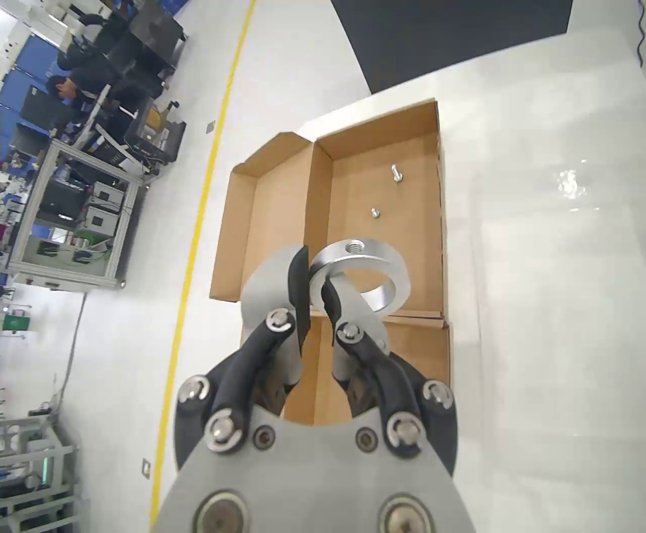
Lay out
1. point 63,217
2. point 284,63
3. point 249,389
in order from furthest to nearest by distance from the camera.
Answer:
point 63,217 → point 284,63 → point 249,389

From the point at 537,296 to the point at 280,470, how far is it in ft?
1.226

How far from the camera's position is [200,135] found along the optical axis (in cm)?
236.7

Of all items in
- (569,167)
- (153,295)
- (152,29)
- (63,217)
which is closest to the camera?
(569,167)

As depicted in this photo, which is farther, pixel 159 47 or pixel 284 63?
pixel 159 47

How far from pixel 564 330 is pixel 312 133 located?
1.872ft

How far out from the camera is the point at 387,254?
11.2cm

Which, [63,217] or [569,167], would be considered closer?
[569,167]

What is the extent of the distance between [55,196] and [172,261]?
6.108 feet

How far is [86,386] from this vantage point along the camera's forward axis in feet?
8.291

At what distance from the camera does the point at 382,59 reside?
3.082 ft

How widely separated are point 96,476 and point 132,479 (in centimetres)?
78.1

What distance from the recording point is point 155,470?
166.7cm

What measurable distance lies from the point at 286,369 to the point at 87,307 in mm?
4090

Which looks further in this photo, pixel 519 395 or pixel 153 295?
pixel 153 295

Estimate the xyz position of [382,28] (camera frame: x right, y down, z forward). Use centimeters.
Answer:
(24.3, -87.5, 81.7)

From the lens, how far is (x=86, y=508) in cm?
210.5

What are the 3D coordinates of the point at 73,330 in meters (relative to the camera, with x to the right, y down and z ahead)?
(-3.258, 0.820, 3.048)

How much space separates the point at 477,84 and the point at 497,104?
5.7cm

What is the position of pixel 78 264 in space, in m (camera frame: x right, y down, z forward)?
(-2.286, -0.050, 2.210)

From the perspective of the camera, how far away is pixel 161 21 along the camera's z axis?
9.435 feet

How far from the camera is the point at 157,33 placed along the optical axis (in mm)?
2834

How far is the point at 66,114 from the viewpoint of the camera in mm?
1955
